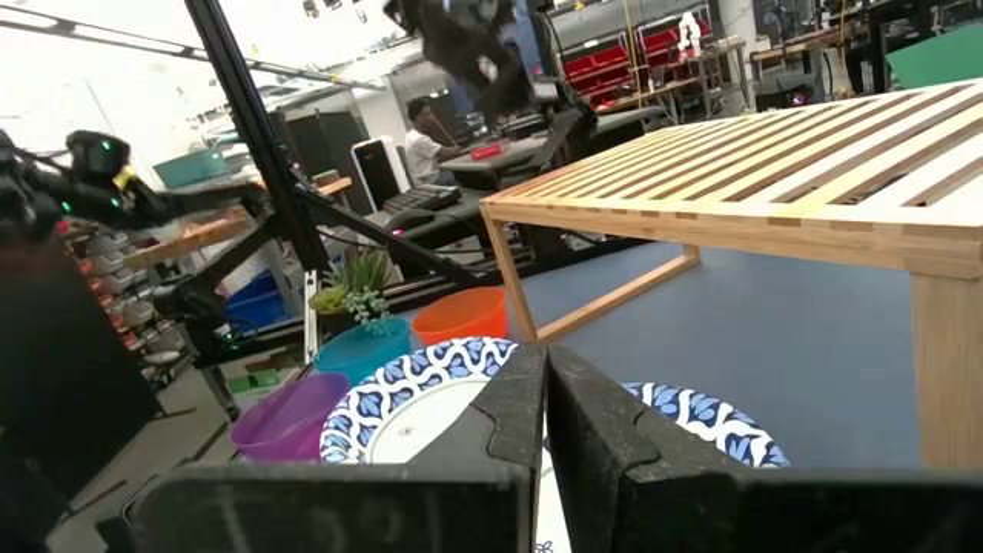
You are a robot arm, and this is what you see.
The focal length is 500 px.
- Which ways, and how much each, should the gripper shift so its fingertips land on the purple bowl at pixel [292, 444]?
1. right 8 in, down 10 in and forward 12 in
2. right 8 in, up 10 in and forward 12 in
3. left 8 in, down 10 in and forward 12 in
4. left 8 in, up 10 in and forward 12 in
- 3
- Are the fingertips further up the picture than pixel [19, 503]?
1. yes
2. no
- 1
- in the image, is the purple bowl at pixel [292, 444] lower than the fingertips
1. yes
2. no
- 1
